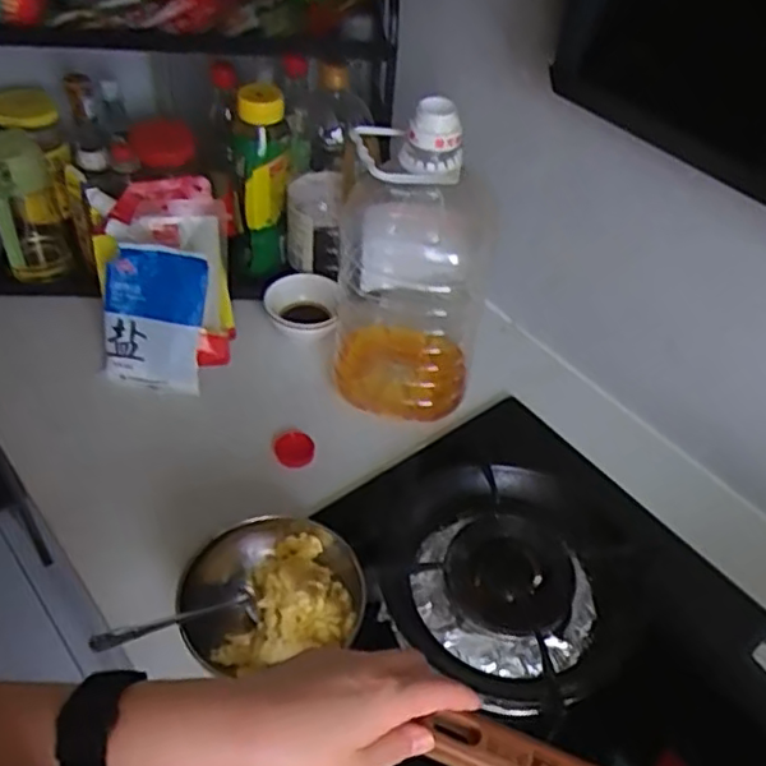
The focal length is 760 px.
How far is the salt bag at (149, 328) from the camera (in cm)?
86.2
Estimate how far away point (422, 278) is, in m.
0.722
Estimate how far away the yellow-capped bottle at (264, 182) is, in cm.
96.8
